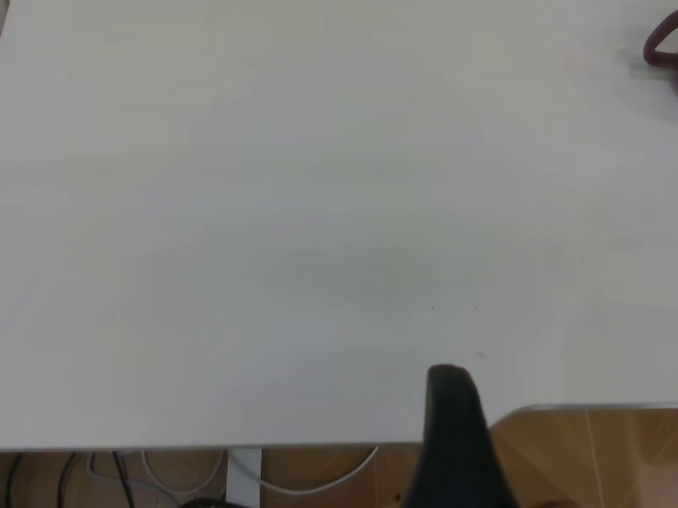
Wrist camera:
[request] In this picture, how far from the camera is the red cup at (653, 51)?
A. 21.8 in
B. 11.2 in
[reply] A.
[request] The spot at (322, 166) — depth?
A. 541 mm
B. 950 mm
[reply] A.
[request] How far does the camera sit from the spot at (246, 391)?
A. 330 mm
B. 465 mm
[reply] B.
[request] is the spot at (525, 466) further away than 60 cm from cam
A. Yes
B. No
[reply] A.
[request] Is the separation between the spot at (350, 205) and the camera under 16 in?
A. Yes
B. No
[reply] B.
